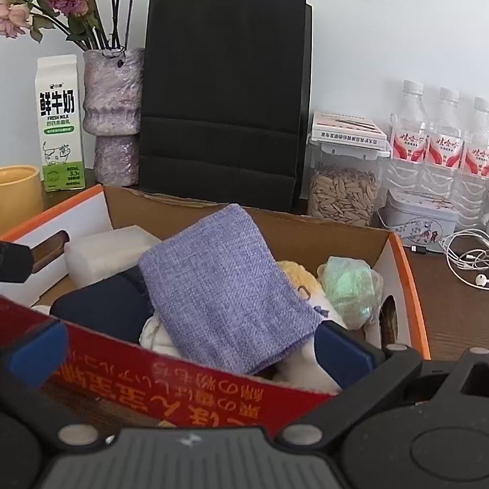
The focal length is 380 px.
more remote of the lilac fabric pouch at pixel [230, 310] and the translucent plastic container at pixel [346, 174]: the translucent plastic container
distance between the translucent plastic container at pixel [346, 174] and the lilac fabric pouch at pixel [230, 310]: 33.7 cm
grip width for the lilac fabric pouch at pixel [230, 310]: 9.3 cm
